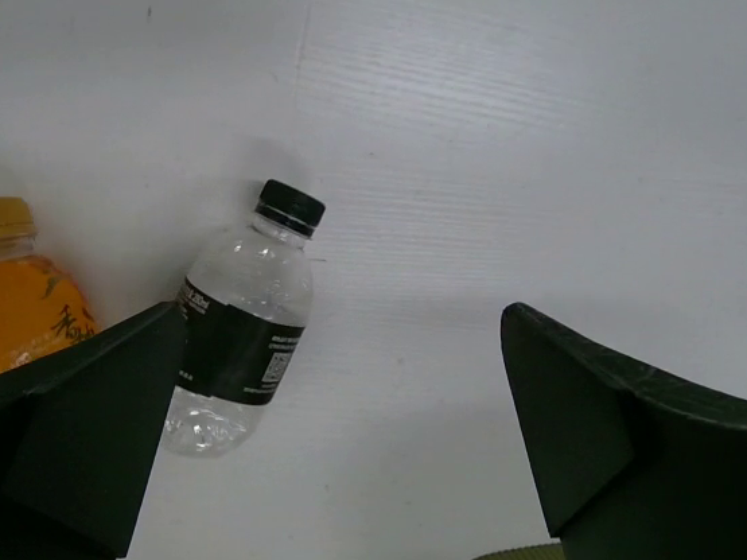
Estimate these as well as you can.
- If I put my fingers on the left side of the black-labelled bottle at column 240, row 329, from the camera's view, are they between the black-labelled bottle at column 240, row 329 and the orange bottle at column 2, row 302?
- Yes.
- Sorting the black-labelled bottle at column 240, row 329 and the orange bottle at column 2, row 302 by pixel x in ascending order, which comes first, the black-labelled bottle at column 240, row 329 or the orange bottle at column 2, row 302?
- The orange bottle.
